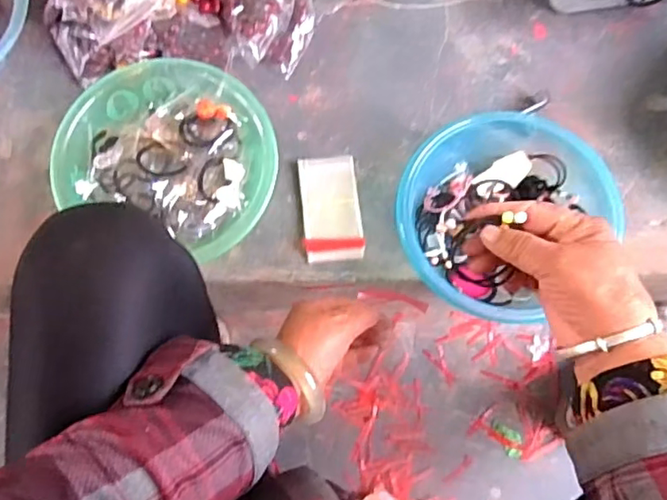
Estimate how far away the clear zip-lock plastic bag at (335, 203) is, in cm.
65.8
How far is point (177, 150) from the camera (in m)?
0.608
